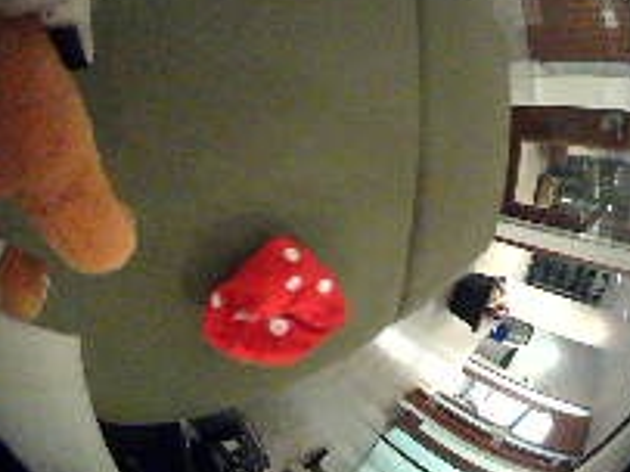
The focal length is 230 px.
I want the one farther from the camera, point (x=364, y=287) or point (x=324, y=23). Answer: Point (x=364, y=287).
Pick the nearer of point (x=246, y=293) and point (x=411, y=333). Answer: Point (x=246, y=293).
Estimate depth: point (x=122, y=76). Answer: 10.7 cm.
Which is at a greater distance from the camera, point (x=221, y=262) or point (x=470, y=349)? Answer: Point (x=470, y=349).
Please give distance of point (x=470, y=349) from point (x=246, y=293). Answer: 448.4 cm.
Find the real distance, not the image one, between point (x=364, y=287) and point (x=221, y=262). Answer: 20.7 cm.
